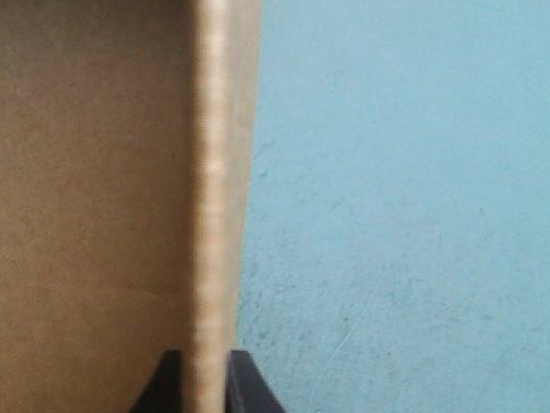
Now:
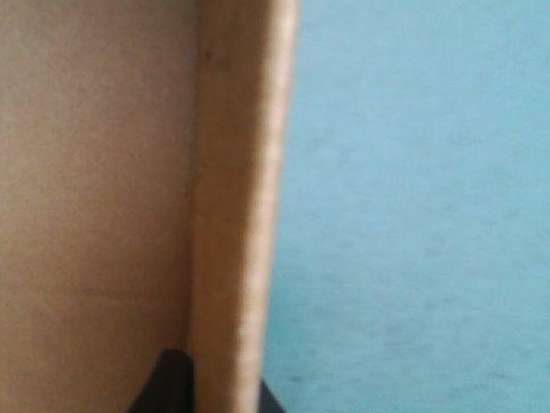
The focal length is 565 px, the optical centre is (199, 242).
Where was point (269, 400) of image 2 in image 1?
on the gripper
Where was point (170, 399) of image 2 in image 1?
on the gripper
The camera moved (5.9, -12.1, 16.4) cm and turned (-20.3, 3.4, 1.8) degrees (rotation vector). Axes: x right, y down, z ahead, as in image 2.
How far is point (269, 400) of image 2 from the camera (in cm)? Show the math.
Same point in image 1: it moves with the camera, so can't triangulate
Depth by eye ≈ 9.7 cm
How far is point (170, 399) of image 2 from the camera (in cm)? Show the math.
Same point in image 1: it moves with the camera, so can't triangulate
Depth by eye ≈ 9.5 cm
